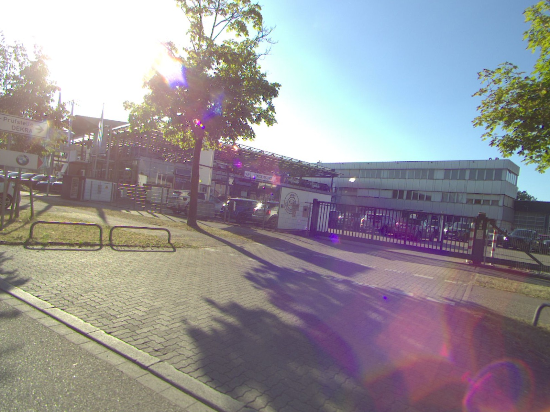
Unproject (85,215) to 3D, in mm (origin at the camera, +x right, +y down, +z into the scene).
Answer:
(-8661, 415, 15912)

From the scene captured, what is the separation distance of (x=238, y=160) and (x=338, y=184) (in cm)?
2493

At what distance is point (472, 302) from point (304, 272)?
3513mm

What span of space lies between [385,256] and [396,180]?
172 feet

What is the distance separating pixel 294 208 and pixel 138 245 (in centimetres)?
796

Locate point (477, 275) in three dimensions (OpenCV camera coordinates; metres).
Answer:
(5.79, 1.92, 9.39)

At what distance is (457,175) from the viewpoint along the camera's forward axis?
53143 millimetres

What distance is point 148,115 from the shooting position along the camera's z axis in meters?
11.9

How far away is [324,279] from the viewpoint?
7.35 meters

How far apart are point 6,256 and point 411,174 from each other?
201 ft

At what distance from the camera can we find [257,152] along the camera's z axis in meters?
48.8

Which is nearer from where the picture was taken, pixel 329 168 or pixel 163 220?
pixel 163 220

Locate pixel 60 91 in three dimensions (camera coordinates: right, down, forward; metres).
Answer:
(-7.33, -3.77, 12.05)

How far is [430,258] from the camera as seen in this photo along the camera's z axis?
12.4 m

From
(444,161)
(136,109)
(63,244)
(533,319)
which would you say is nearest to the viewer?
(533,319)

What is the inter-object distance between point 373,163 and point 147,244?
60138mm

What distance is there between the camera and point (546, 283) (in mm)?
9542

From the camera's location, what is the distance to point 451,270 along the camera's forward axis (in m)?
10.0

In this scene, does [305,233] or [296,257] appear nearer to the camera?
[296,257]

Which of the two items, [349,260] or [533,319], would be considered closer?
[533,319]

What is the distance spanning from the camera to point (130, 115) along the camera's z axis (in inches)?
466

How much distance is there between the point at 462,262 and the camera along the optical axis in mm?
12102

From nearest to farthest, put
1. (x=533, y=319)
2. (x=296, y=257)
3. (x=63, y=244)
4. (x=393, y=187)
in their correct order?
1. (x=533, y=319)
2. (x=63, y=244)
3. (x=296, y=257)
4. (x=393, y=187)
